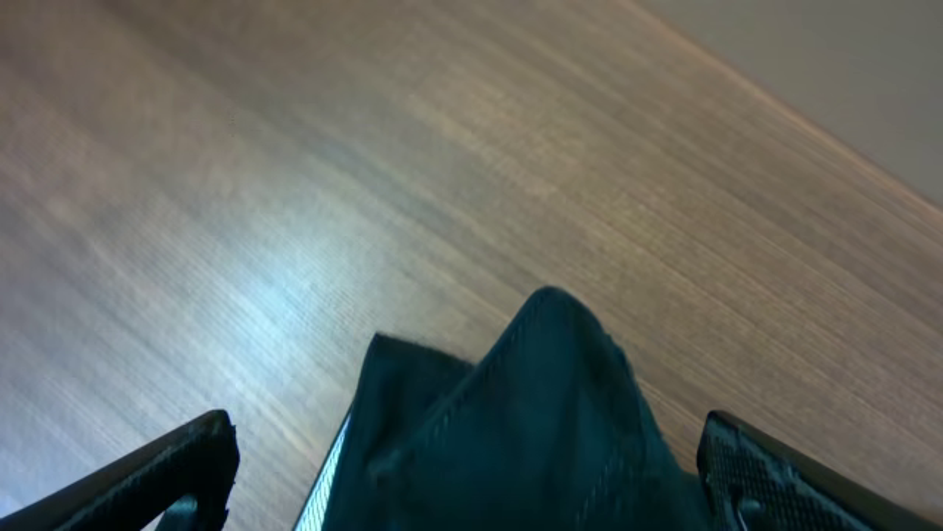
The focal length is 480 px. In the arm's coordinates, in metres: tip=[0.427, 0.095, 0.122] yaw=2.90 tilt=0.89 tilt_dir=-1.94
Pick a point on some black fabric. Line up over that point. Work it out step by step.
Black fabric: at (512, 443)
Where the gripper would land: (425, 461)
Gap right in the picture ≈ 0.036 m
Gap up in the picture ≈ 0.008 m
Picture right, in the arm's axes = (cos(yaw), sin(yaw)) = (cos(2.90), sin(2.90)) = (-0.971, 0.239)
Picture up, in the arm's axes = (-sin(yaw), cos(yaw)) = (-0.239, -0.971)
Move = gap right * picture right + gap up * picture up = 0.036 * (-0.971, 0.239) + 0.008 * (-0.239, -0.971) = (-0.037, 0.001) m
Target = tip + move = (0.427, 0.095) + (-0.037, 0.001) = (0.390, 0.096) m
Length of the move = sqrt((-0.037)^2 + 0.001^2) = 0.037 m
Lined up before moving (within 0.02 m)? 0.037 >= 0.02, so no
